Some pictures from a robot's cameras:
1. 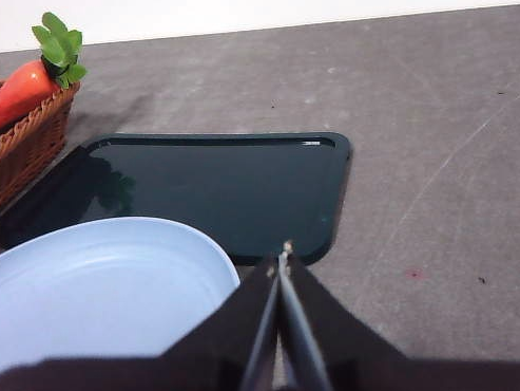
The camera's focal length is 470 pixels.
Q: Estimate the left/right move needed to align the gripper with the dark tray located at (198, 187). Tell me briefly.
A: From here, 6.6 cm left.
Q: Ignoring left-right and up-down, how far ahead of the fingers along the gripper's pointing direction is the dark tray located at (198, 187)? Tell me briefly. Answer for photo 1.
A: 25.2 cm ahead.
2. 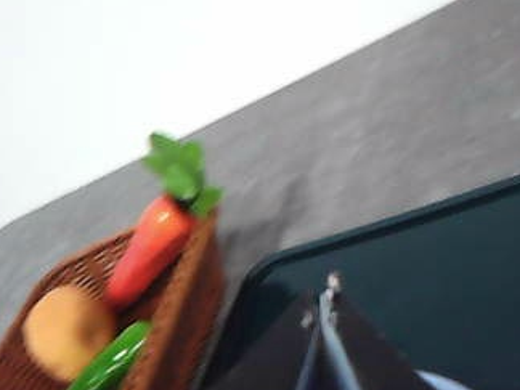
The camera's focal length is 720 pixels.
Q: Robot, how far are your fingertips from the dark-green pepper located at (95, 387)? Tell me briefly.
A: Approximately 40.8 cm.
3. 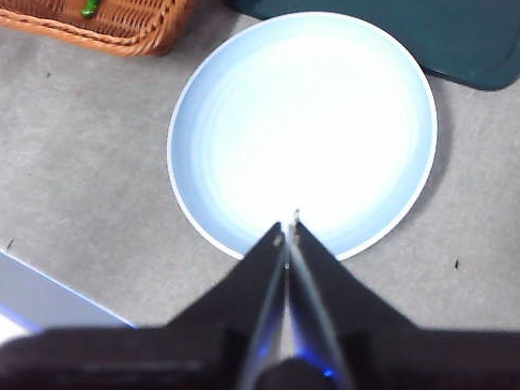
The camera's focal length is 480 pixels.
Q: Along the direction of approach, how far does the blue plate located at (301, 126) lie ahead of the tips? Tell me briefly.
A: I'd say 25.1 cm.
